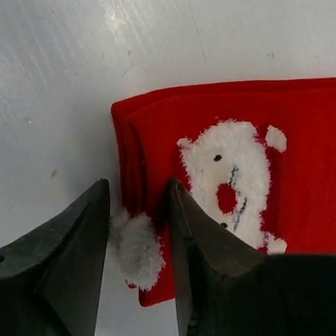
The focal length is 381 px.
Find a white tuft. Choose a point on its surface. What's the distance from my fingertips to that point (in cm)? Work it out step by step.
Where the fingertips would meet: pixel (137, 190), depth ≈ 14.9 cm
White tuft: pixel (141, 246), depth ≈ 14.5 cm
Ahead = object depth - fingertip depth = 14.5 - 14.9 = -0.4 cm
Right of the fingertips ≈ 0.2 cm
Down from the fingertips ≈ 2.1 cm
Total distance = √(ahead² + right² + down²) = √((-0.4)² + 0.2² + 2.1²) = 2.1 cm
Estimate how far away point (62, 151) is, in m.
0.147
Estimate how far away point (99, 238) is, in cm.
12.0
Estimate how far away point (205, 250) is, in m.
0.081
